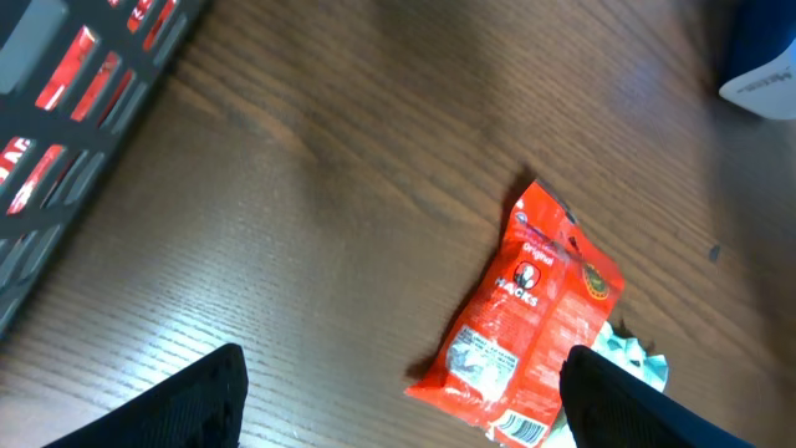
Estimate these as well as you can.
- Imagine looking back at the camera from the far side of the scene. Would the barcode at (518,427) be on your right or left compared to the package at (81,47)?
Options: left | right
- left
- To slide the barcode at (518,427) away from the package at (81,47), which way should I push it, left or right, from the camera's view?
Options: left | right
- right
